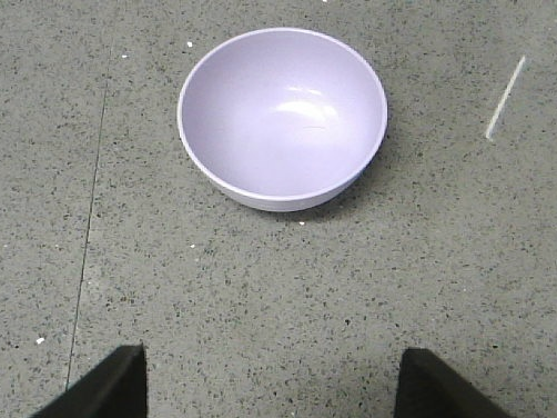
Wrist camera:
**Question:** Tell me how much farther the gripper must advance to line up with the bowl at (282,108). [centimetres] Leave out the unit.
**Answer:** 30.7

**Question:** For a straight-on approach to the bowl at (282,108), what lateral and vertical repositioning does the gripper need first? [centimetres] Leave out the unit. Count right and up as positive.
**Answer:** (+0.7, +2.3)

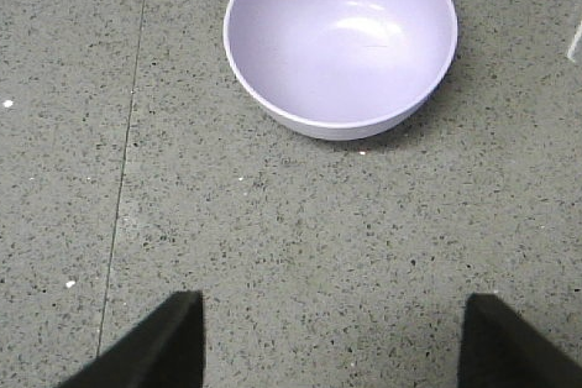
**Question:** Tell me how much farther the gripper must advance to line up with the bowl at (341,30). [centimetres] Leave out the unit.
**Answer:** 30.6

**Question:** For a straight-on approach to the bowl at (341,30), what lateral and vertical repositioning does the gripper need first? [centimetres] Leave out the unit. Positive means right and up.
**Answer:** (+0.6, +2.1)

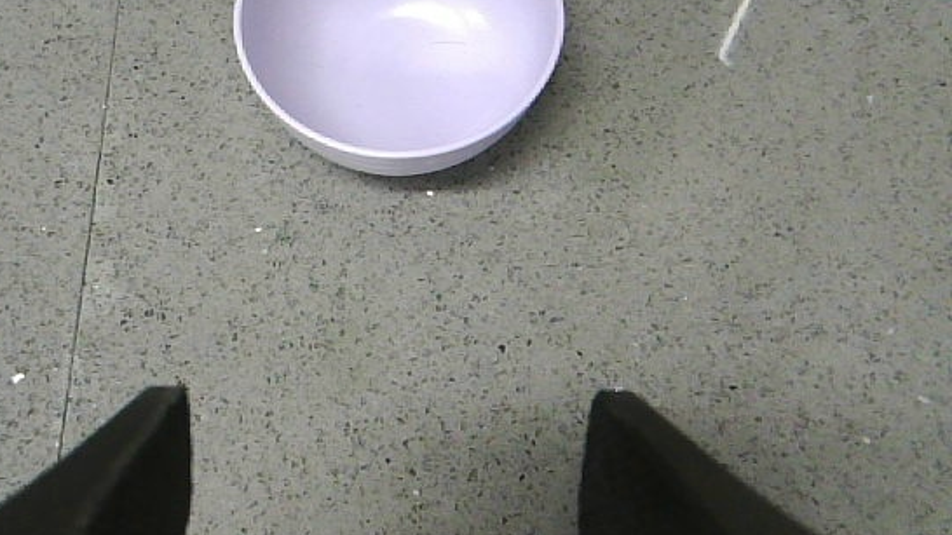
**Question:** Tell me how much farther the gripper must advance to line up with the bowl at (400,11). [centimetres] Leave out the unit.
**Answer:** 30.7

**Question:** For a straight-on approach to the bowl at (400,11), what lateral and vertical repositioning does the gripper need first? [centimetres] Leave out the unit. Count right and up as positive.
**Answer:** (+0.6, +2.4)

